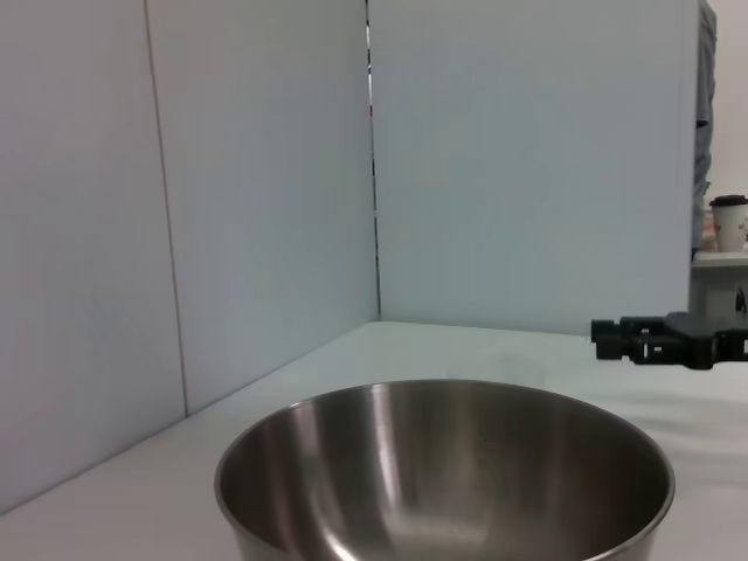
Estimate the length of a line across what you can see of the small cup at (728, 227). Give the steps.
True span ~ 12.9 cm
Edges: (728, 195), (728, 251)
Apparent span = 251 - 195 = 56 px
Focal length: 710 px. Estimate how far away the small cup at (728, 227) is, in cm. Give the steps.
Distance from the camera = focal length * true span / apparent span = 710 * 12.9 / 56 = 163.6 cm
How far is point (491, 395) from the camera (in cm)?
44.1
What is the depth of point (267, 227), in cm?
75.7
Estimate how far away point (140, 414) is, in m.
0.612
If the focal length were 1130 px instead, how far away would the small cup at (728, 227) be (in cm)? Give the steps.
Distance from the camera = focal length * true span / apparent span = 1130 * 12.9 / 56 = 260.3 cm
